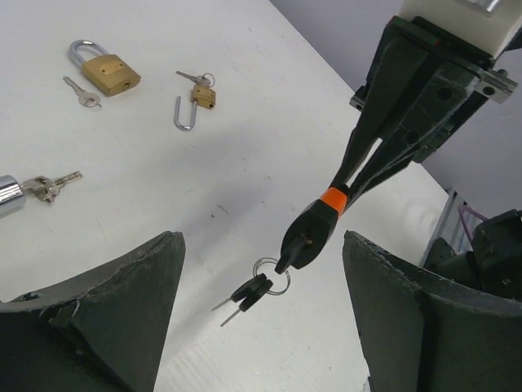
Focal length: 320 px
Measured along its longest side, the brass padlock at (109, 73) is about 0.077 m.
